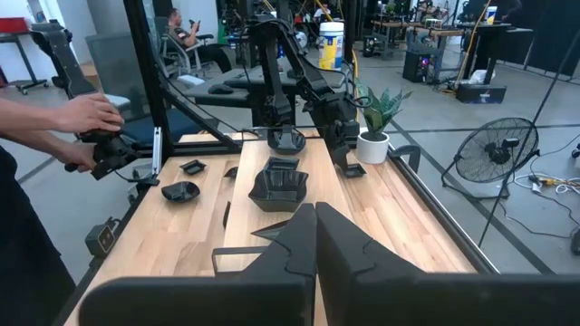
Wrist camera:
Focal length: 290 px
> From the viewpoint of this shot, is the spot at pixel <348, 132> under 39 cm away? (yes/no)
No
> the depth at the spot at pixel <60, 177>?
Approx. 243.0 cm
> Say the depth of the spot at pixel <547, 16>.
Approx. 453.2 cm
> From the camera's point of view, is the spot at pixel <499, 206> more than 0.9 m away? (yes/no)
Yes
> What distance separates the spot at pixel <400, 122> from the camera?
Approx. 345.9 cm
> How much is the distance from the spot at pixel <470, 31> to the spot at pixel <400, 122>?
Approx. 171.7 cm
